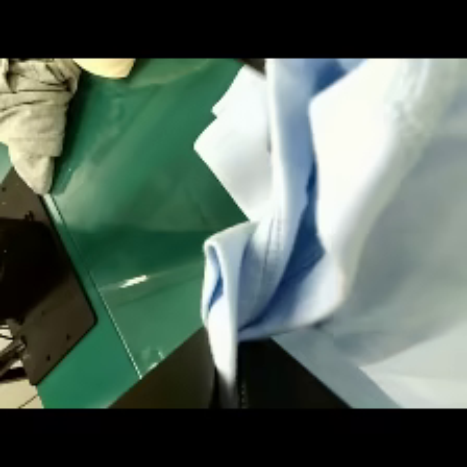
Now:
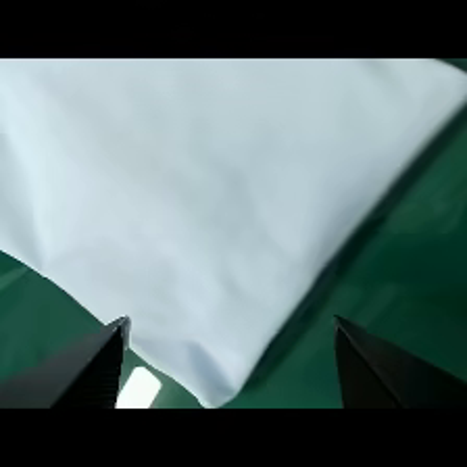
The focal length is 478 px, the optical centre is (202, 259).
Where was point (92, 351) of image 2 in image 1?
on the gripper
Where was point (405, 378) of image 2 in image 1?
on the gripper
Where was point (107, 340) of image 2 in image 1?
on the gripper
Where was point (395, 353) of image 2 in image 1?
on the gripper
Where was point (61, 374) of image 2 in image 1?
on the gripper
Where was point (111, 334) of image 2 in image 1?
on the gripper
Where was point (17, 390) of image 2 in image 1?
on the gripper
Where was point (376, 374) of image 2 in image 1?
on the gripper
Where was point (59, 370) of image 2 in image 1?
on the gripper
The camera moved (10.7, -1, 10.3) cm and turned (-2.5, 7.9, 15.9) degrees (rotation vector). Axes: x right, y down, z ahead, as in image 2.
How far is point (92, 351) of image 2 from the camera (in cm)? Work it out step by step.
Same point in image 1: it moves with the camera, so can't triangulate
Estimated depth ≈ 13.6 cm
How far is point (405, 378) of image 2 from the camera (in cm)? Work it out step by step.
Same point in image 1: it moves with the camera, so can't triangulate
Estimated depth ≈ 11.6 cm
